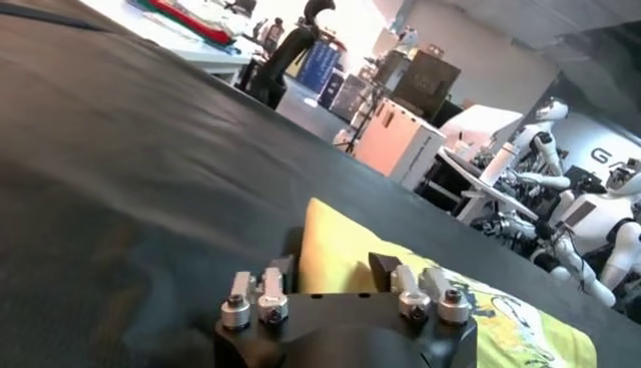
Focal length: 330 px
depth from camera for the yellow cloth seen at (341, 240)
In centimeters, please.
27.3 cm
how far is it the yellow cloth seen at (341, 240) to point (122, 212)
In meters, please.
0.159 m
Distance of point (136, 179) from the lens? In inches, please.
9.1 in
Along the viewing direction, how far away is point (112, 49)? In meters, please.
0.436 m
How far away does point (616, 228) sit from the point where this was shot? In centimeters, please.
167.0 cm
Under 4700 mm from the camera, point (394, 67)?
yes
